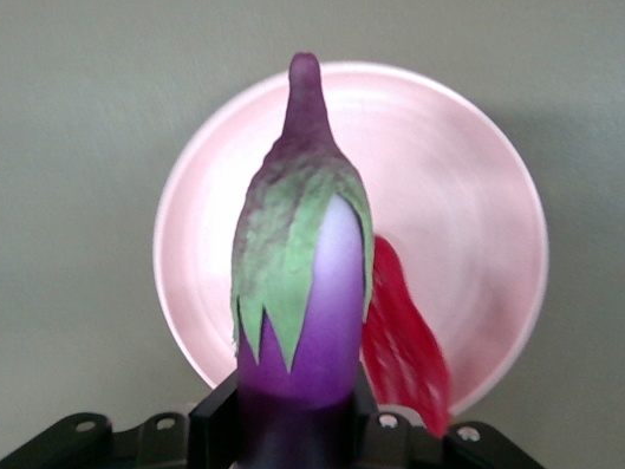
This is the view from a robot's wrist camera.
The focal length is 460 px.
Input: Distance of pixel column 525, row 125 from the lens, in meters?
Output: 0.244 m.
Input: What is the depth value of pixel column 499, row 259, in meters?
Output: Pixel column 499, row 259 sits about 0.245 m away.
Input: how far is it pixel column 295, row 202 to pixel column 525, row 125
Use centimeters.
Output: Close to 19.4 cm.
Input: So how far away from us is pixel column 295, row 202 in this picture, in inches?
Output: About 3.9 in from the camera.
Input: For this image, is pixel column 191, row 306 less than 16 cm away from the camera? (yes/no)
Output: No.
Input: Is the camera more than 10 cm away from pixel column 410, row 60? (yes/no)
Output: Yes.
